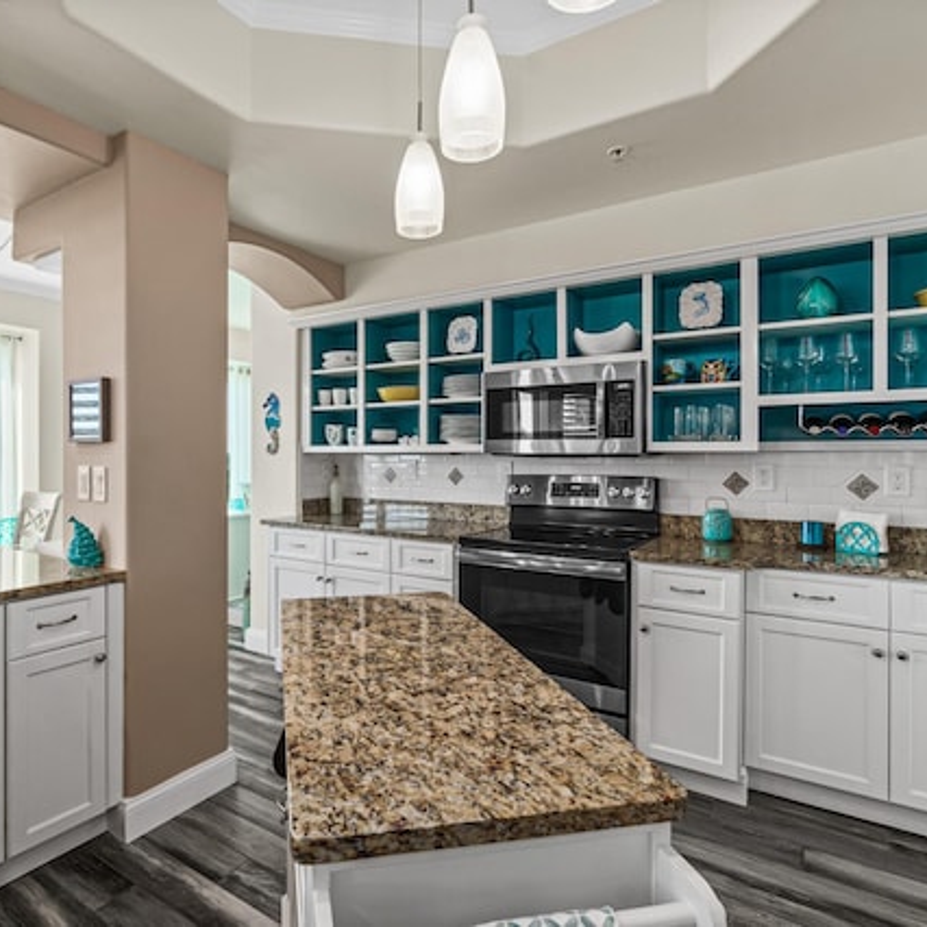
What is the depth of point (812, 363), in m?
2.828
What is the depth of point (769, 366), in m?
2.889
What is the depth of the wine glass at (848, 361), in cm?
272.9
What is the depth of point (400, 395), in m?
3.947
